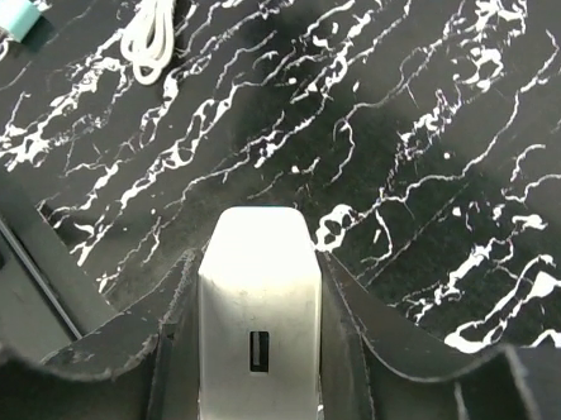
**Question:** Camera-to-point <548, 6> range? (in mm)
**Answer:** 436 millimetres

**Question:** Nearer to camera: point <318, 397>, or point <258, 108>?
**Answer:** point <318, 397>

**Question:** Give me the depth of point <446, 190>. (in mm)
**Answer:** 401 millimetres

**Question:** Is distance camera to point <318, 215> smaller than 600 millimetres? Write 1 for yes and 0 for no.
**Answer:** 1

